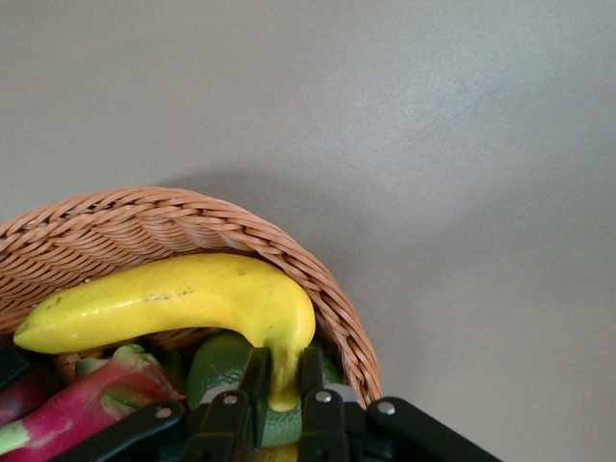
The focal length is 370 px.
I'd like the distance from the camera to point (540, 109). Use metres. 0.244 m
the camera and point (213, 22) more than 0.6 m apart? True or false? False
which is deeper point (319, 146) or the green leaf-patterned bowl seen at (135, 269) I don't see any green leaf-patterned bowl in this image.
